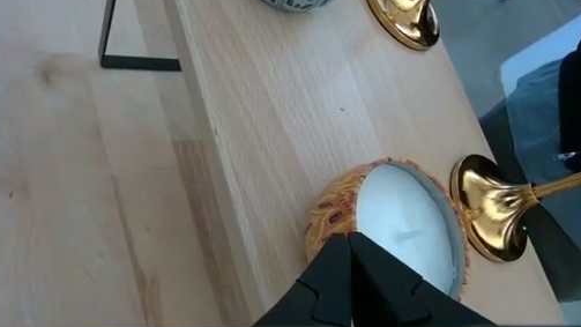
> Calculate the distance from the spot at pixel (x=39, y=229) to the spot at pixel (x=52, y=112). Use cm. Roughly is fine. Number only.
8
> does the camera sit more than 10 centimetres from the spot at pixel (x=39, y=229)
yes
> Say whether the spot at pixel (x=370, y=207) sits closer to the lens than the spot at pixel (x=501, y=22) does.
yes
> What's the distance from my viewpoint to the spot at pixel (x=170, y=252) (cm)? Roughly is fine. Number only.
26
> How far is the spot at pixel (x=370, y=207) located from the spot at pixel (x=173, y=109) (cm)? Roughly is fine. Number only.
22
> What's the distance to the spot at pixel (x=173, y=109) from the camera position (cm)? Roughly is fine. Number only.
30
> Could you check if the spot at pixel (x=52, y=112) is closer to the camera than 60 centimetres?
yes
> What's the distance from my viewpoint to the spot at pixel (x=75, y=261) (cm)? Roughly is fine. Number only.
23
